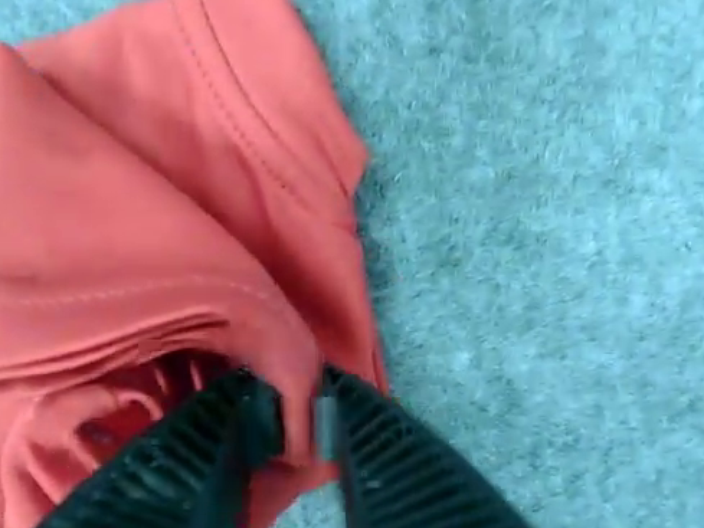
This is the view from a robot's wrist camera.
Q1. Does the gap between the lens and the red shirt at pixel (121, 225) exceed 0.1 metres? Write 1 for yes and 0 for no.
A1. 1

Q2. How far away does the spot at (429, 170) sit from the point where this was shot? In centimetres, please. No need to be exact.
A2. 19 centimetres.

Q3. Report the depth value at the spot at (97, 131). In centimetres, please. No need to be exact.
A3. 15 centimetres.

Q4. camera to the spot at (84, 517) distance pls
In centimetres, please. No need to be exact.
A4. 8 centimetres.

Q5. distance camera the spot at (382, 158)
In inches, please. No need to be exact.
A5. 8 inches.

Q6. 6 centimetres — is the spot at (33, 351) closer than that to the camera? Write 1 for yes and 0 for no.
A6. 0

